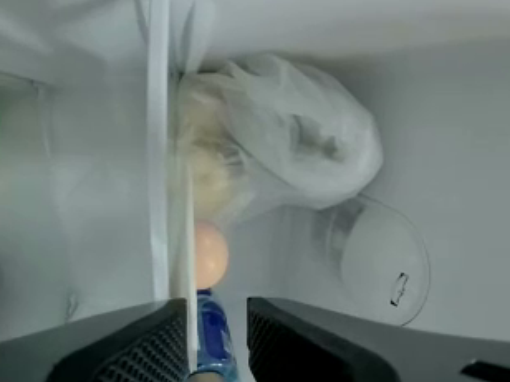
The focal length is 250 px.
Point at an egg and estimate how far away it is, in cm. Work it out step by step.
Location: (212, 250)
Opposite edges: (211, 225), (211, 286)
Span in the image = 286 - 225 = 61 px
Actual span ~ 5.1 cm
Distance = focal length * actual span / span in the image = 250 * 5.1 / 61 = 20.9 cm
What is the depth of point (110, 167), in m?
0.366
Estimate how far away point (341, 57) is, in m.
0.204
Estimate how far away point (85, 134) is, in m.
0.348
